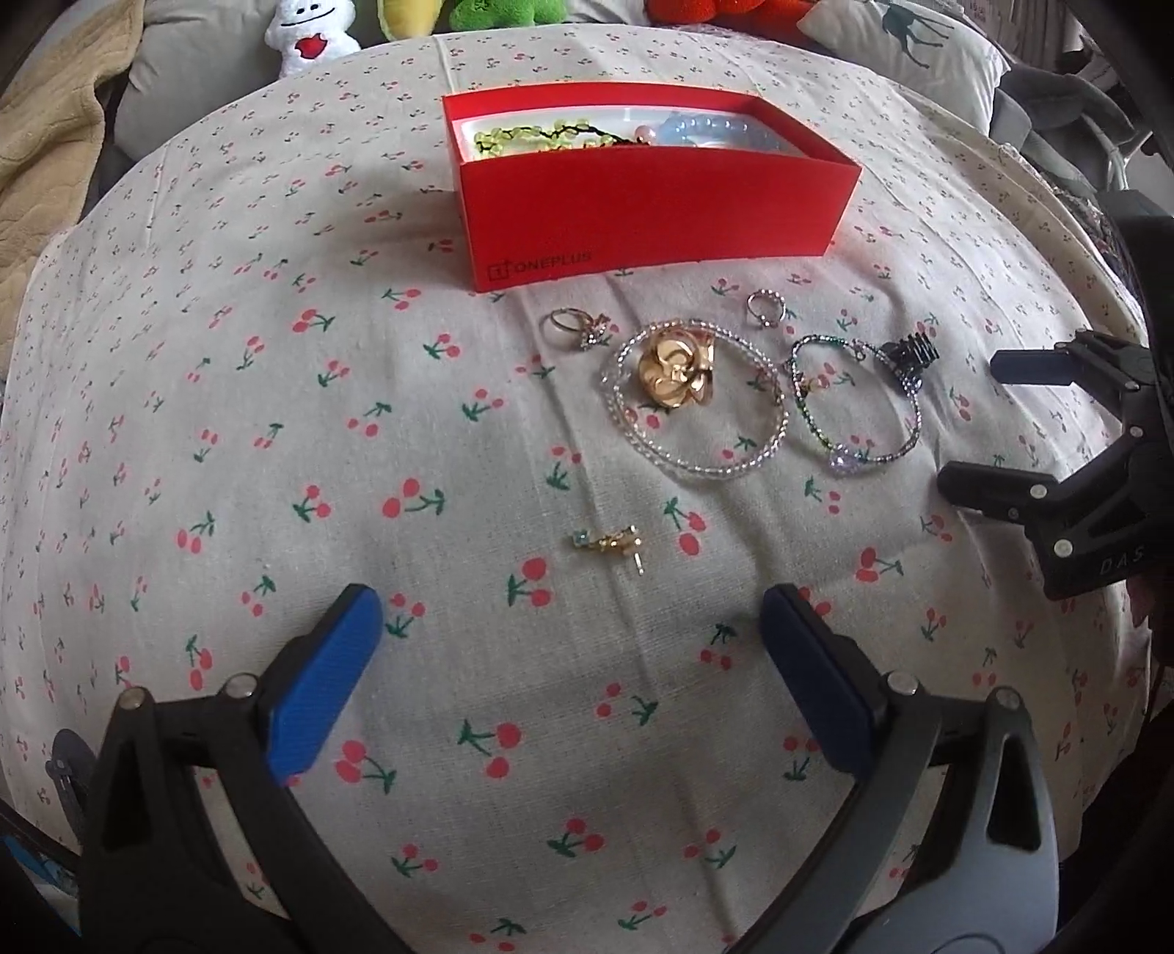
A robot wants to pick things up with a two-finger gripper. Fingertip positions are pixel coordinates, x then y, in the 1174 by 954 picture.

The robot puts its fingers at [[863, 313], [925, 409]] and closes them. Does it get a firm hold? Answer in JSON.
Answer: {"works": false, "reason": "slips"}

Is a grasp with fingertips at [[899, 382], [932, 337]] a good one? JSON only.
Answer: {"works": false, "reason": "slips"}

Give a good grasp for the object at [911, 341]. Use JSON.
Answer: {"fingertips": [[889, 325], [935, 392]]}

